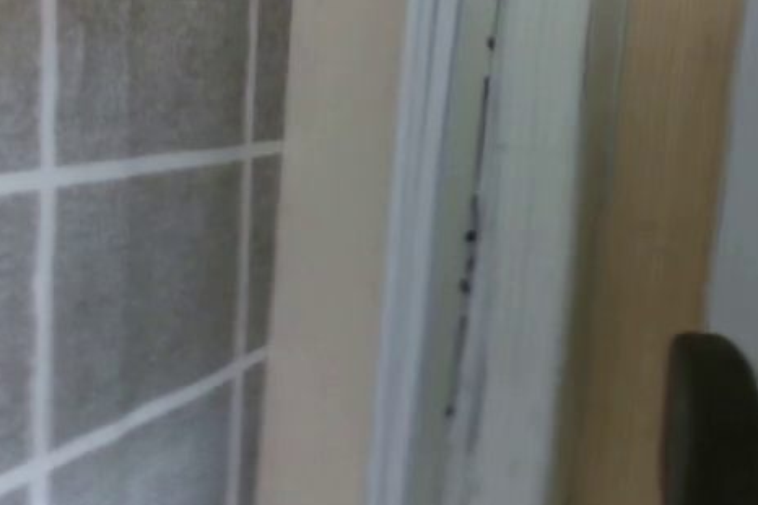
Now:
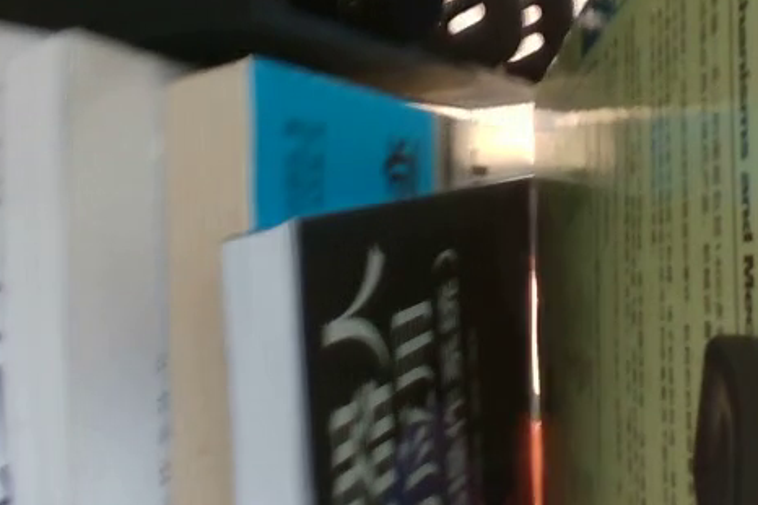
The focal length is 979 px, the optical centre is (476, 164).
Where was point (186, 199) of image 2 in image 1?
out of view
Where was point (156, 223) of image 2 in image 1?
out of view
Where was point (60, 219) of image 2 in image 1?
out of view
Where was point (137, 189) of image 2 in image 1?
out of view
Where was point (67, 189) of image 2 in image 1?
out of view
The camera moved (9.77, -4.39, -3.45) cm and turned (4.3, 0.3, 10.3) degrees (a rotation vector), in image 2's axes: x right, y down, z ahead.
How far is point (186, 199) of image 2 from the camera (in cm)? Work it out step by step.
Match in image 1: out of view, so can't triangulate
Estimated depth ~ 22.9 cm
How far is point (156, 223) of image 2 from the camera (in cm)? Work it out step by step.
Match in image 1: out of view, so can't triangulate
Estimated depth ~ 23.2 cm
